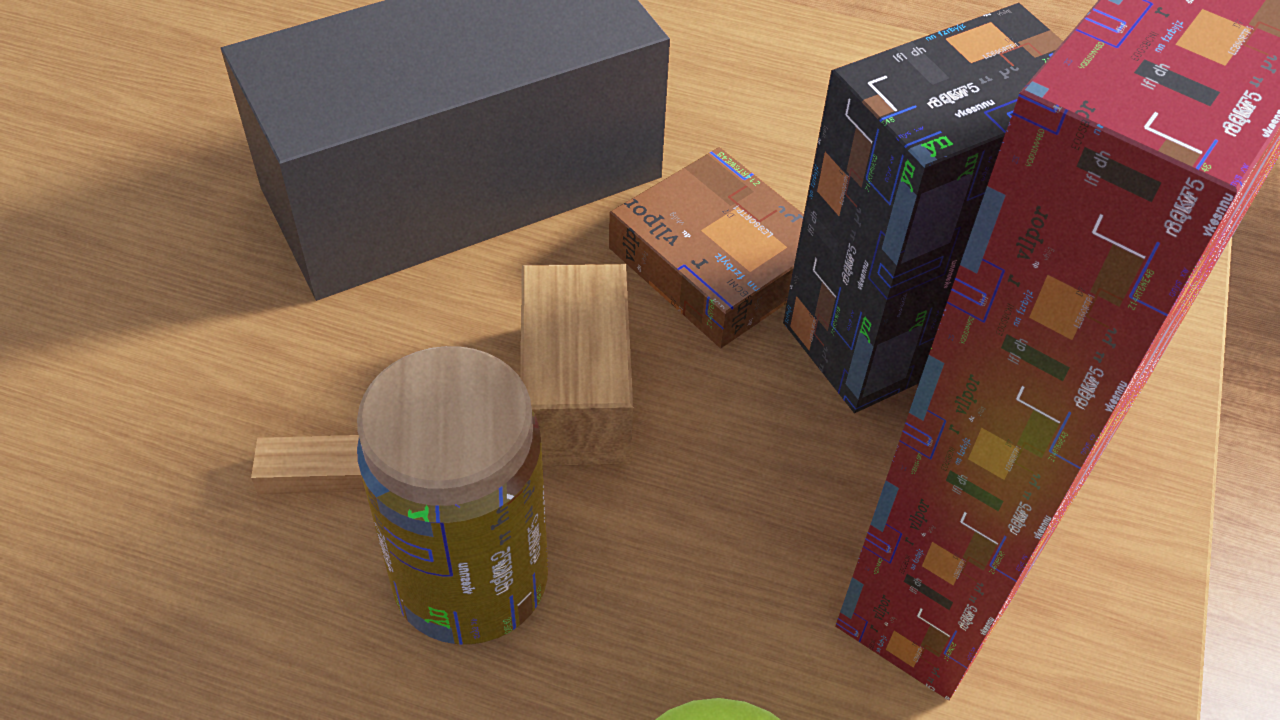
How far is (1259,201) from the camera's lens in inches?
66.04

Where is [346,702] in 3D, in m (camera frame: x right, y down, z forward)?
(-0.116, 0.136, 0.506)

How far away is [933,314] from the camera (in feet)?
1.85

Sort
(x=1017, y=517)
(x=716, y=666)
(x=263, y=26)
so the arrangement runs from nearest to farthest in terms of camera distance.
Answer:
(x=1017, y=517)
(x=716, y=666)
(x=263, y=26)

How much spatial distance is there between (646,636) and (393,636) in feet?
0.34

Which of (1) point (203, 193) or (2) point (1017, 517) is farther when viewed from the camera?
(1) point (203, 193)

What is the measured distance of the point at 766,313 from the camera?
62.8 cm

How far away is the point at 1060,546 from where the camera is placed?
22.01 inches

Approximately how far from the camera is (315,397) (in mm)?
595

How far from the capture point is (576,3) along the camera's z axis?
62.7 centimetres

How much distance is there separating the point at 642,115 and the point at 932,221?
0.19 meters

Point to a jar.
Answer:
(456,492)

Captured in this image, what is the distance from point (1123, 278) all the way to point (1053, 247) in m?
0.02

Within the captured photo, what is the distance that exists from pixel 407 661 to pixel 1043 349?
29.2 centimetres

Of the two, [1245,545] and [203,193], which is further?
[1245,545]

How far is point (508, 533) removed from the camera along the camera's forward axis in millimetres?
461

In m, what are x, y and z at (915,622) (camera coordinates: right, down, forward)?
(0.106, 0.101, 0.490)

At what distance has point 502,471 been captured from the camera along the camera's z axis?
0.43m
